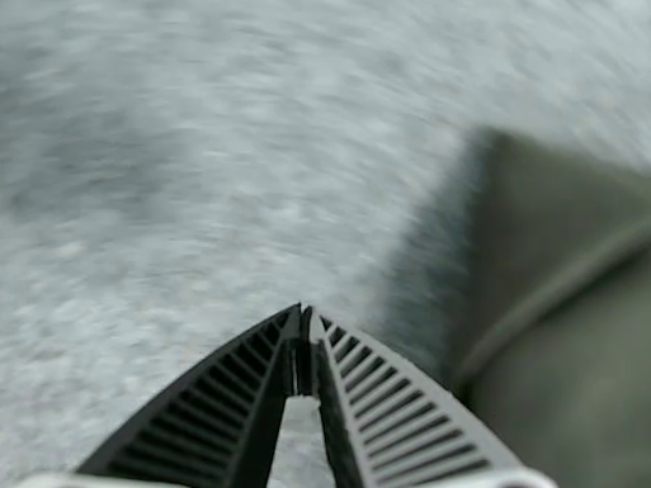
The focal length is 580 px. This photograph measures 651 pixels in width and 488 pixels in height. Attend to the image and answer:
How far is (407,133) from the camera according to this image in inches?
6.47

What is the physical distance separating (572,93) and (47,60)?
0.141m

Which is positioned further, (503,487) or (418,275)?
(418,275)

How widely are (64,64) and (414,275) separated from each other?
0.374 feet

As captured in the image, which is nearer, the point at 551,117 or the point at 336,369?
the point at 336,369

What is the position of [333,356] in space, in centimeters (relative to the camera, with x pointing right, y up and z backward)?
(0.1, -2.1, -10.8)

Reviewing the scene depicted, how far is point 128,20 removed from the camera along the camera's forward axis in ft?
0.500

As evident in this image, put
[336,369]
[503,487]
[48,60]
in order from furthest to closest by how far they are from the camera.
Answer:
[48,60] → [336,369] → [503,487]

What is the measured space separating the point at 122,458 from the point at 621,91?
0.493 feet

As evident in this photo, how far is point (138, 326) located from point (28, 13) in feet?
0.293

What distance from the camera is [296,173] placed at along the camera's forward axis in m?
0.163

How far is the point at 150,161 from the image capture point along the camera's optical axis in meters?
0.159

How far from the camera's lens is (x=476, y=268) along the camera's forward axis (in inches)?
6.83

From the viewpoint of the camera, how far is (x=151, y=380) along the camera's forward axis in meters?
0.169

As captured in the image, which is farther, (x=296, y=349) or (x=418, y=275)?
(x=418, y=275)

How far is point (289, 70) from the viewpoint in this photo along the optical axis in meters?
0.158

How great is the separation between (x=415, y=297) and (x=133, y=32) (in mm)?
109

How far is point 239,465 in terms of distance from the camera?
0.086m

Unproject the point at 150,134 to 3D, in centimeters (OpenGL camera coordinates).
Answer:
(-4.8, 3.0, -15.7)

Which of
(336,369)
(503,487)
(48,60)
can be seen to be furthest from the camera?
(48,60)

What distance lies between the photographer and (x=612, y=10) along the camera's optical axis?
0.152 m

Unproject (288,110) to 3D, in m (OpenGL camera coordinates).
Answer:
(-0.010, 0.037, -0.160)

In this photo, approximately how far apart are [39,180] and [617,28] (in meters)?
0.160
